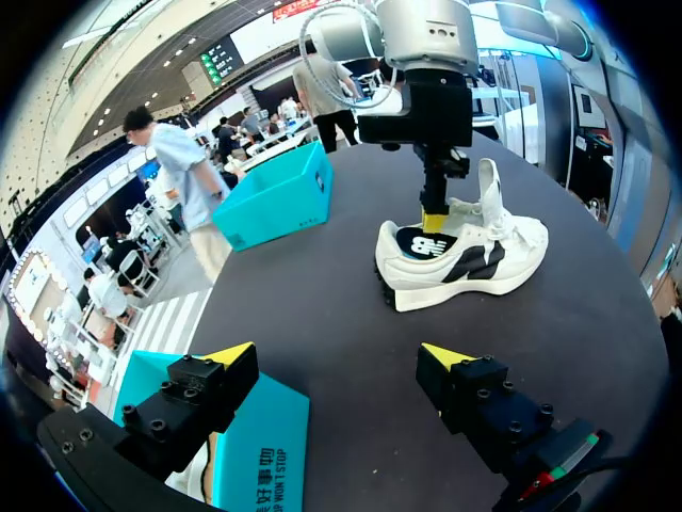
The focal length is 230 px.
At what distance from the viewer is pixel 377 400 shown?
0.23m

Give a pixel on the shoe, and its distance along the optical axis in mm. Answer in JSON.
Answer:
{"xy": [469, 256], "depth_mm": 241}

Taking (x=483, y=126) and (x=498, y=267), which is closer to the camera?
(x=498, y=267)

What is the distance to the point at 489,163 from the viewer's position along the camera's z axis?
204mm

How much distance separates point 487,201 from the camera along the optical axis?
201 millimetres

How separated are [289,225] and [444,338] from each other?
0.45m

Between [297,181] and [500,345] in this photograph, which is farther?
[297,181]

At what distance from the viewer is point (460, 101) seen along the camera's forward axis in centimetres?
14.5

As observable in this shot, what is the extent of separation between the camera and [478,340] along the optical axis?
0.23 meters

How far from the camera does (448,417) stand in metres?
0.06

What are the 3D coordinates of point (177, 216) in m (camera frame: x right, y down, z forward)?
(-1.779, -0.501, 1.987)

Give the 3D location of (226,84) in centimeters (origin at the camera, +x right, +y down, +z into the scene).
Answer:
(-382.6, -601.2, 517.7)

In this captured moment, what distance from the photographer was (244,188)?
0.73m

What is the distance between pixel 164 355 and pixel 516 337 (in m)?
0.46

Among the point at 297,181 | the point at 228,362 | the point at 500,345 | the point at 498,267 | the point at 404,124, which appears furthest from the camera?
the point at 297,181

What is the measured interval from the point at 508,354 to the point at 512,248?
0.459 feet

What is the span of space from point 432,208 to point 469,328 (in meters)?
0.16

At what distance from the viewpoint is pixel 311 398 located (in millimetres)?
262
